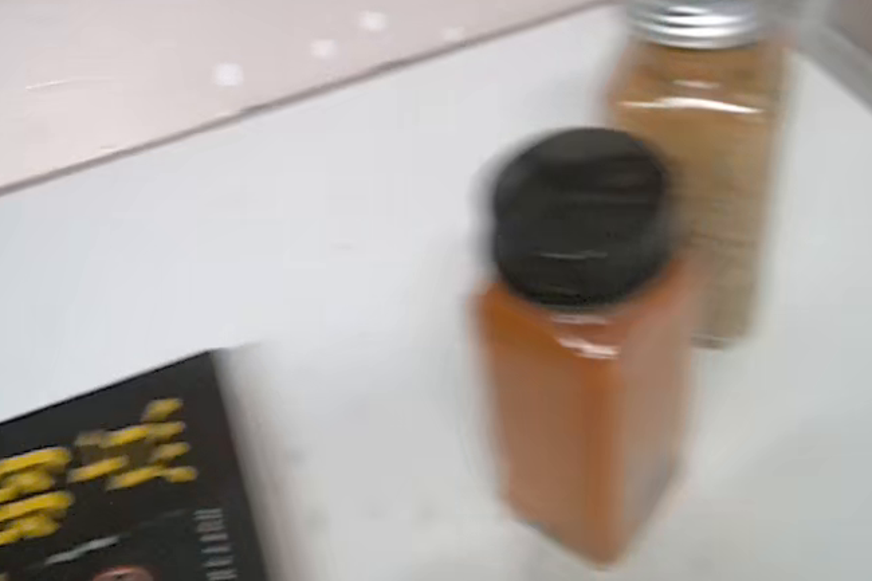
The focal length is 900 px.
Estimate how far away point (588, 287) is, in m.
0.19
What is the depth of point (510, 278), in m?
0.20
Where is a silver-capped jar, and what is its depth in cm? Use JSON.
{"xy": [698, 133], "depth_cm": 23.6}
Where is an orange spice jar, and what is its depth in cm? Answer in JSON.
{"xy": [581, 380], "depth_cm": 19.8}
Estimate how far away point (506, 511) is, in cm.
25.4
